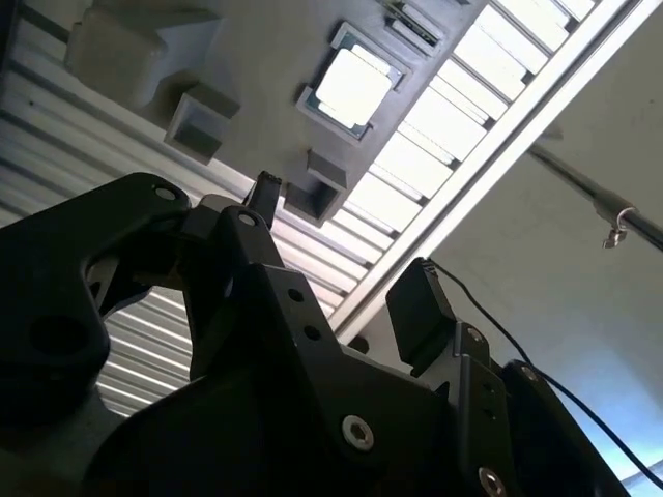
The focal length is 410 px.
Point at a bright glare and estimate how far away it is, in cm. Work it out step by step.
Location: (353, 88)
Opposite edges: (334, 118), (373, 56)
Span in pixels = √((373 − 334)² + (118 − 56)²) = 73 px
Physical span ≈ 4.8 cm
Distance from the camera = focal length × physical span ÷ span in pixels = 410 × 4.8 ÷ 73 = 27.0 cm
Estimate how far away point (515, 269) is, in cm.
141.2
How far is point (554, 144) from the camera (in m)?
1.182
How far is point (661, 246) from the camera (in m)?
0.406
